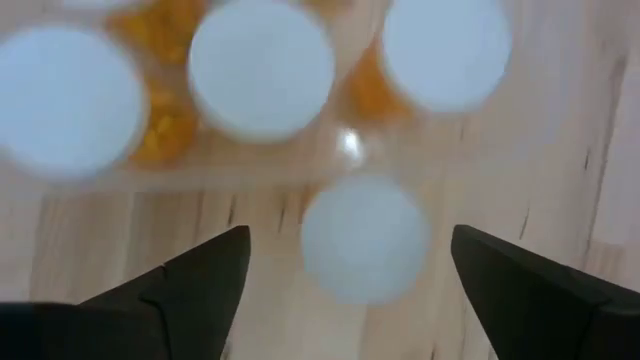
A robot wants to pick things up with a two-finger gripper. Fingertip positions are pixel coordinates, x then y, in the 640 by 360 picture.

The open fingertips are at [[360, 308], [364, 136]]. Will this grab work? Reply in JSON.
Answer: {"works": true}

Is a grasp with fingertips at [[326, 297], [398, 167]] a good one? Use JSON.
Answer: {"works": true}

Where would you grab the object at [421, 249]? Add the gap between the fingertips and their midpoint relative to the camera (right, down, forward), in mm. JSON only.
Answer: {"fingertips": [[292, 277], [403, 170]], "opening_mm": 66, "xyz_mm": [12, 18, 140]}

